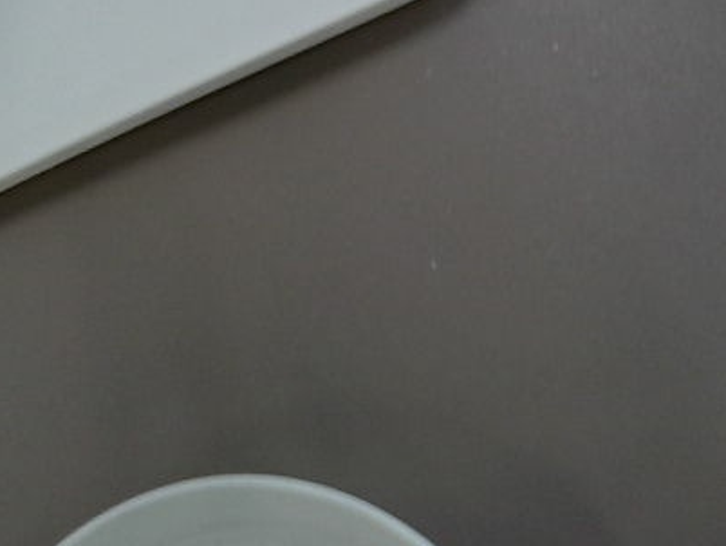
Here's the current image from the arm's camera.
Question: Which object lies further away from the lens, point x=46, y=103 or point x=519, y=405?
Answer: point x=46, y=103

Question: Estimate the camera's range to point x=372, y=24. Answer in cm.
Answer: 32.7 cm

Question: Say how far point x=62, y=496 is from point x=46, y=103. Answer in cm.
Answer: 16.8 cm

Question: In terms of distance from the camera, does point x=244, y=539 exceed point x=62, y=496?
Answer: no

Question: Tell me the distance from the camera to point x=102, y=205. Answer in cm.
Answer: 33.8 cm

